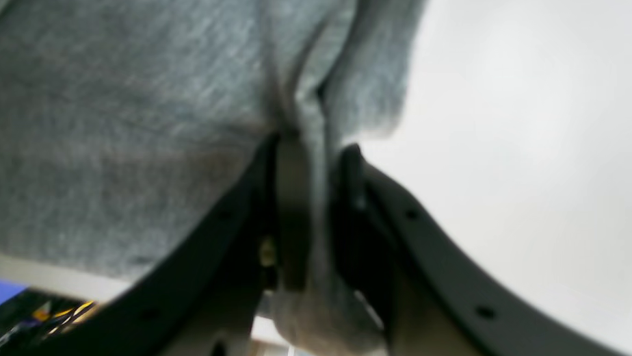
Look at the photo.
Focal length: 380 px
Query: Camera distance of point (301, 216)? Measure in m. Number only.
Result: 0.092
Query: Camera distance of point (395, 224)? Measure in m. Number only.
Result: 0.079
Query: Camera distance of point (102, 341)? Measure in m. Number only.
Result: 0.053
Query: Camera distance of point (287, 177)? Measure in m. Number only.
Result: 0.095
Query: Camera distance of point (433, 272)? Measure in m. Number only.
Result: 0.066
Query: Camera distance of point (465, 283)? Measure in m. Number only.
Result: 0.064
